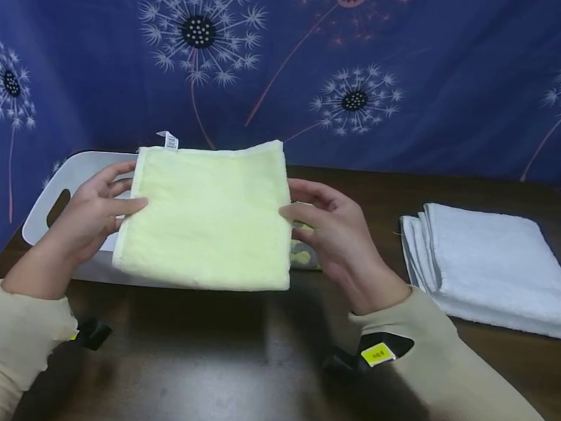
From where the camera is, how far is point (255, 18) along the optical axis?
1.507ft

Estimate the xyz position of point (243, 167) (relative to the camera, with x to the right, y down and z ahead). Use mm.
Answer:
(-42, -54, 381)

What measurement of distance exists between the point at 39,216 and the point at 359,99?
52.7 cm

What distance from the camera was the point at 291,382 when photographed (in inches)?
16.76

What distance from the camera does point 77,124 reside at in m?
0.565

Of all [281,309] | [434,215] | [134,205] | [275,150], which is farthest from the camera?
[434,215]

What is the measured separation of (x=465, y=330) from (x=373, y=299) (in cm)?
30.9

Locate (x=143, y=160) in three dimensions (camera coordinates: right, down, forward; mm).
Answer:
(-150, -61, 348)

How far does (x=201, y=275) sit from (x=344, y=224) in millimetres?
146

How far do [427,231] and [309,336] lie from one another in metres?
0.286

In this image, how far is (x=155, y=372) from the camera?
0.398 m

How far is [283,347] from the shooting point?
17.70 inches

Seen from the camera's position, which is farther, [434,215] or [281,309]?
[434,215]

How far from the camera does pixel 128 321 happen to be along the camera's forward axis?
435 millimetres

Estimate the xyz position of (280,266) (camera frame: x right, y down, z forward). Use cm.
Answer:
(-0.1, 5.9, 33.0)

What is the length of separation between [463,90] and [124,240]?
56.8 centimetres

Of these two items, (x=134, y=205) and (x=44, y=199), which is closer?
(x=134, y=205)

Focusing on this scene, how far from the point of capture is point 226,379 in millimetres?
410

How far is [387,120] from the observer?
63.3cm

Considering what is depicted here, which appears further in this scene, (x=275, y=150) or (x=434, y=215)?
(x=434, y=215)

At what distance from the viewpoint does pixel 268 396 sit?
16.10 inches

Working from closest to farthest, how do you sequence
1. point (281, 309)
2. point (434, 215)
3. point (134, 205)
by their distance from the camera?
point (134, 205), point (281, 309), point (434, 215)

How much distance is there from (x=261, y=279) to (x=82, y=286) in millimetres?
292
